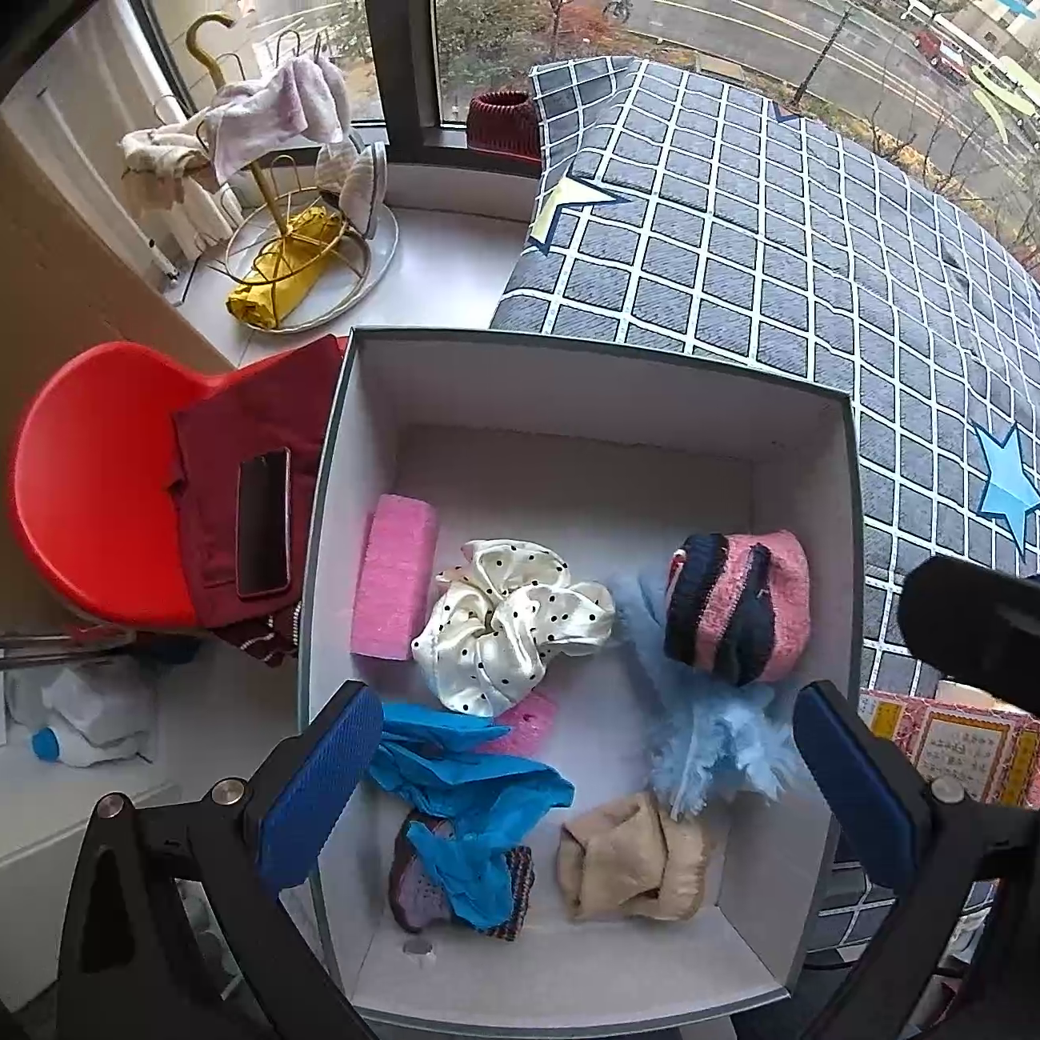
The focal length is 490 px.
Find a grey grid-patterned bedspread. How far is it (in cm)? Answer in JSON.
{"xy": [708, 222], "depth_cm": 29.1}
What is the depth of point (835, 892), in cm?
24.3
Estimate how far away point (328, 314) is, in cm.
77.6
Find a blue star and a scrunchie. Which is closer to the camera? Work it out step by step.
Blue star: at (1006, 503), depth: about 31.1 cm
Scrunchie: at (512, 608), depth: about 19.8 cm
Depths: 19.8 < 31.1
Closer: scrunchie
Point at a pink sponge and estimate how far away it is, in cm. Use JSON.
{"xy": [392, 590], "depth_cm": 19.0}
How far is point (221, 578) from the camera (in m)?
0.42
